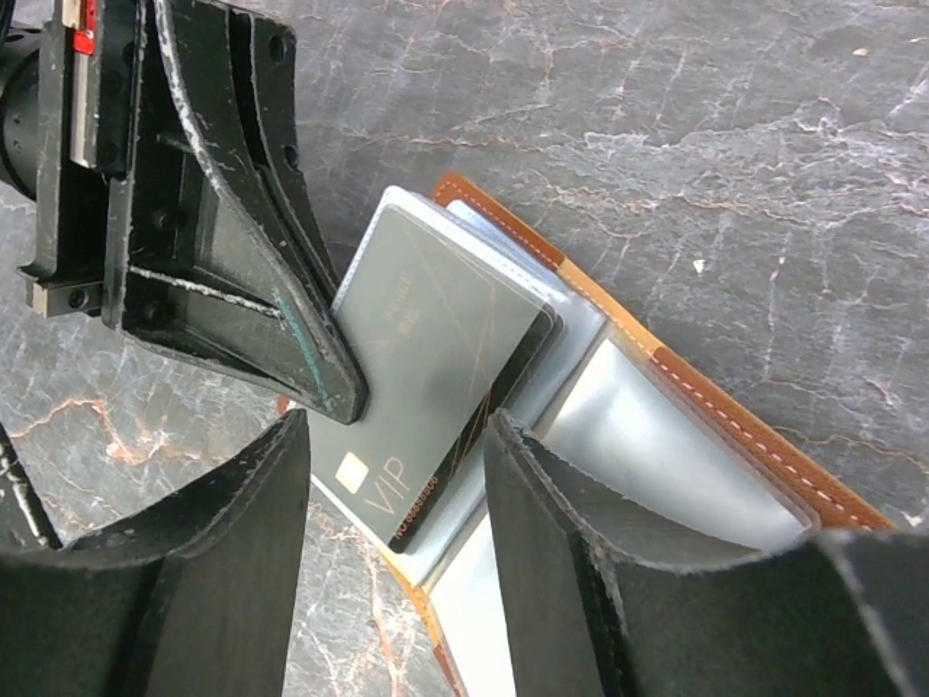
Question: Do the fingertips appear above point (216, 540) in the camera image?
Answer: Yes.

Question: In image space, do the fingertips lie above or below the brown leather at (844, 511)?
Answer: The fingertips appear above the brown leather at (844, 511) in the picture.

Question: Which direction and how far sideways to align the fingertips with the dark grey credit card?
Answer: I'd say 1.3 cm right.

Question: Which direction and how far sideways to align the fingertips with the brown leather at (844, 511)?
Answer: I'd say 10.3 cm right.

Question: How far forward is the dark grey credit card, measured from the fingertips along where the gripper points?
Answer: Around 2.4 cm to go.

